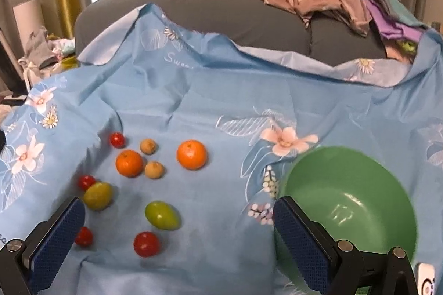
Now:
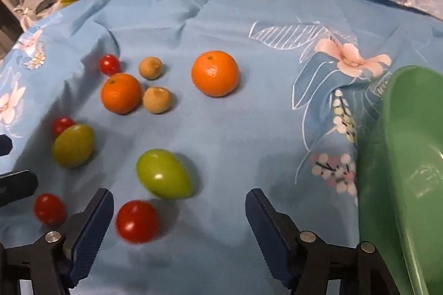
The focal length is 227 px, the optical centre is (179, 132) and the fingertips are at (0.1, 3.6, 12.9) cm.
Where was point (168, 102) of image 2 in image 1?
[161, 172]
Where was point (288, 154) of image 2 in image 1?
[235, 204]
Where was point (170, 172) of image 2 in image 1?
[166, 214]
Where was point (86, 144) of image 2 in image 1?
[106, 196]
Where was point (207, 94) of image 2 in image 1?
[186, 168]
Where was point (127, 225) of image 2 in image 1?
[141, 246]
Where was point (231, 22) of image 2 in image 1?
[205, 115]
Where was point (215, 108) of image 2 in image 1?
[190, 177]
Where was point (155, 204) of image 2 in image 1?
[156, 233]
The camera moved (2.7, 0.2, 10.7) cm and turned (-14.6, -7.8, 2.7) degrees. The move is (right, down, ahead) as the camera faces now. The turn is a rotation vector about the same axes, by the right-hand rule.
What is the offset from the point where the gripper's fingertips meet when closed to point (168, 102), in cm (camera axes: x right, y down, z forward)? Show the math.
In image 1: (161, 172)
Lens distortion: small
Corrected for the turn = (161, 172) rotated by (14.6, 7.8, -2.7) degrees = (193, 114)
Disparity in x = 193 − 168 = 25 px
Pixels from centre = 193 − 179 = 14 px
Depth = (focal length × move right − pixels from centre × move ahead) / disparity = (227 × 2.7 − 14 × 10.7) / 25 = (612.9 − 149.8) / 25 = 463.1 / 25 = 18.5 cm
Right of the camera = (x − centre x) × depth / focal length = (168 − 179) × 18.5 / 227 = -0.9 cm
Down from the camera = (y − centre y) × depth / focal length = (102 − 132) × 18.5 / 227 = -2.4 cm
Offset = (right, down, depth) − fingertips = (-0.9, -2.4, 18.5) − (0.1, 3.6, 12.9) = (-1.0, -6.0, 5.6) cm
Is that point where the fingertips would close? no
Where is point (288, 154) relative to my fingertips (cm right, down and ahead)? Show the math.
In image 1: (235, 204)
Lens distortion: too large to triangulate
Estimated depth ≈ 14.9 cm
Right of the camera ≈ 7.8 cm
Down from the camera ≈ 1.6 cm
Offset = (right, down, depth) − fingertips = (7.8, 1.6, 14.9) − (0.1, 3.6, 12.9) = (7.7, -2.0, 2.0) cm
Is that point where the fingertips would close? no
